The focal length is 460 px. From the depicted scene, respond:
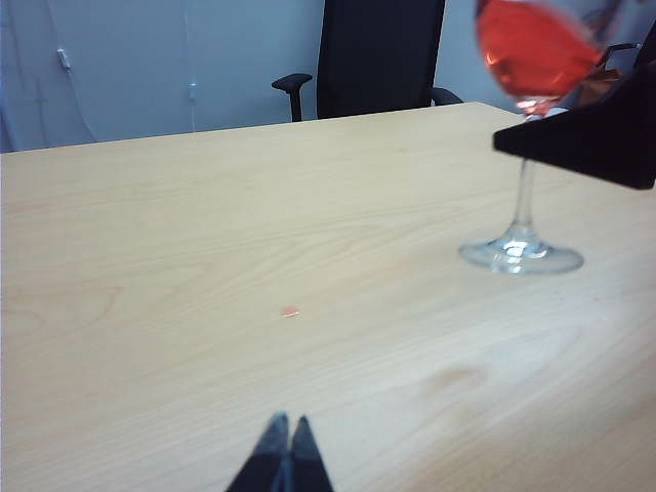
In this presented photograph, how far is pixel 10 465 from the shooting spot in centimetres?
24.0

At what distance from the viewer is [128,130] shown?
1906 millimetres

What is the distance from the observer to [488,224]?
20.26 inches

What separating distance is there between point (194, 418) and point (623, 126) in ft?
0.930

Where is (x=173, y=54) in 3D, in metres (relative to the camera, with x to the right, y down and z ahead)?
(-0.652, -0.771, 1.873)

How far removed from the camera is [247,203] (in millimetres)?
528

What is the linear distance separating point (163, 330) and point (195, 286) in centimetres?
5.6

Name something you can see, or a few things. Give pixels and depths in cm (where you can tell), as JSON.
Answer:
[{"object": "table", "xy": [255, 226], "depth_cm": 48.1}, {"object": "goblet", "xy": [521, 251]}, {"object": "chair", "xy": [378, 56], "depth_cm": 205.3}]

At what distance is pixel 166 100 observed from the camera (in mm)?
1931

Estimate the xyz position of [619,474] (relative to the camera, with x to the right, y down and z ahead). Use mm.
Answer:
(154, 123, 253)

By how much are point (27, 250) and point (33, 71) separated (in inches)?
62.55

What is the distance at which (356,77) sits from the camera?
2095 millimetres

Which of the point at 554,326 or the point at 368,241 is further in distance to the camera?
the point at 368,241

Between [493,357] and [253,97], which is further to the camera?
[253,97]

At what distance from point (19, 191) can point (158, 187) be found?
0.481 feet

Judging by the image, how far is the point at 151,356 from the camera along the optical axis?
31.3 centimetres

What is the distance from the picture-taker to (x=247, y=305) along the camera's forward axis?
364 mm

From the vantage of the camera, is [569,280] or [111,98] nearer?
[569,280]
